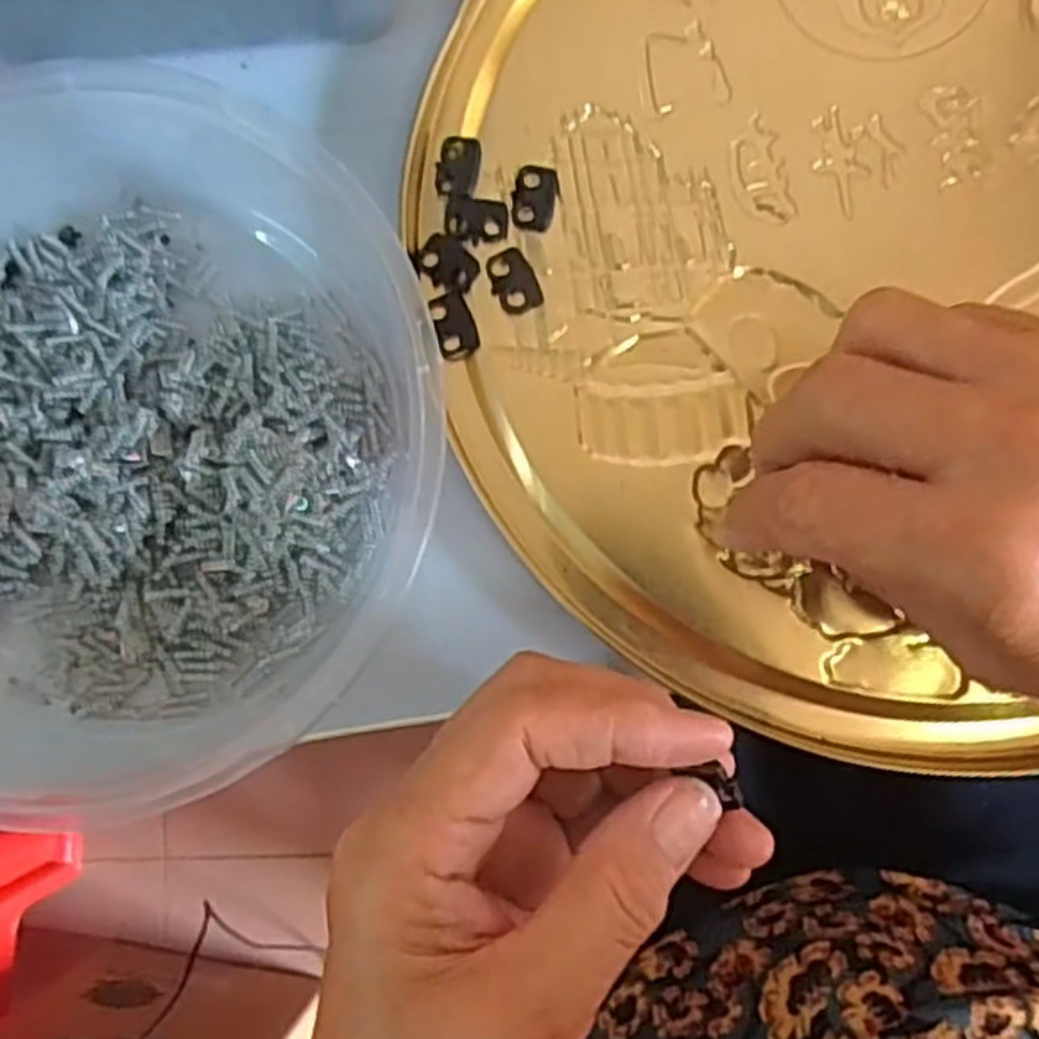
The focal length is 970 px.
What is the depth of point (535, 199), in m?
0.282
